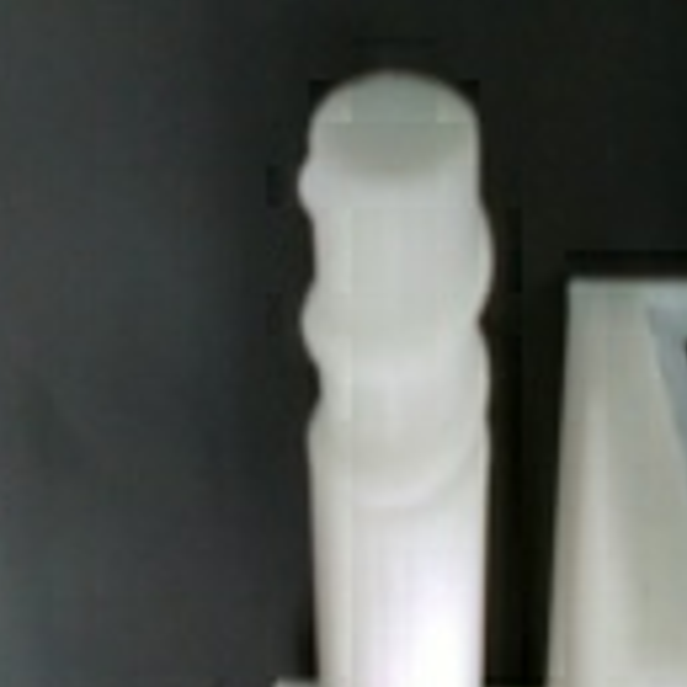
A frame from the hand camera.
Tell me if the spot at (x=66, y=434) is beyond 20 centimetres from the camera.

no

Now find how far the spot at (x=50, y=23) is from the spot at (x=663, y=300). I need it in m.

I'd say 0.059 metres.

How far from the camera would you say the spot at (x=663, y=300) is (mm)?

Maybe 78 millimetres.

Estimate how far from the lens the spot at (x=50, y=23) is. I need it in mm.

79 millimetres, roughly.

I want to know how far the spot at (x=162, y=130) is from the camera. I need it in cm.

I'd estimate 8.1 centimetres.

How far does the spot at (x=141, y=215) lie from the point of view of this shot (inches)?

Close to 3.3 inches.

